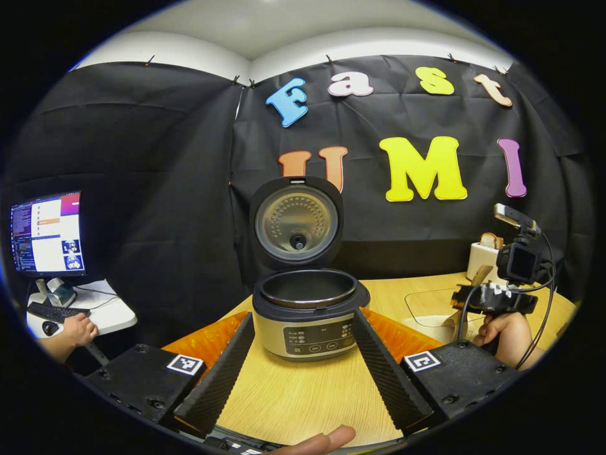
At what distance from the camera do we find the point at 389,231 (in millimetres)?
695

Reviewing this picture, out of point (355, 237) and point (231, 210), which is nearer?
point (355, 237)

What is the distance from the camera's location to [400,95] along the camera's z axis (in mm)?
604

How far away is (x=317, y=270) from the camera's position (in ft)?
1.485

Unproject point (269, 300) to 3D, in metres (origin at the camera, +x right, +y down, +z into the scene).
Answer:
(-0.058, 0.142, 0.320)

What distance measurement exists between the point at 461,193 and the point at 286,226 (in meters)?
0.642

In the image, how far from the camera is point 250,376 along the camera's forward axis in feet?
0.797

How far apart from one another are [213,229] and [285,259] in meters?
0.572

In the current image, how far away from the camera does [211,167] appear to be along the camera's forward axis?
879mm

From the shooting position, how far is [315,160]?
2.657 feet

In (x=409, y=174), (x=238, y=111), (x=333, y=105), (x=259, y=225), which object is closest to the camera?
(x=259, y=225)

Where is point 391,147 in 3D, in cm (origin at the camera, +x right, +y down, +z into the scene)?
(33.6, -34.9, 65.8)

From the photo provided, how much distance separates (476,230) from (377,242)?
0.414 meters

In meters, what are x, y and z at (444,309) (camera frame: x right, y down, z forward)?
(0.375, 0.246, 0.392)

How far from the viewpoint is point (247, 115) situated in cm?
93.8

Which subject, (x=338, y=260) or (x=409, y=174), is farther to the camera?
(x=338, y=260)

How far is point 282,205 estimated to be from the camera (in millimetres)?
441

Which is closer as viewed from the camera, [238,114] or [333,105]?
[333,105]

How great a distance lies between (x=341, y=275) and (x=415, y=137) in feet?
2.127

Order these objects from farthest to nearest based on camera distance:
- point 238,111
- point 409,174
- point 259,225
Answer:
1. point 238,111
2. point 409,174
3. point 259,225

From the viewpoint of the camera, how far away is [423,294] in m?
0.517

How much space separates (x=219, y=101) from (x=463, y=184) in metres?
1.277

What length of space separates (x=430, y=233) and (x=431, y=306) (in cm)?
32.3
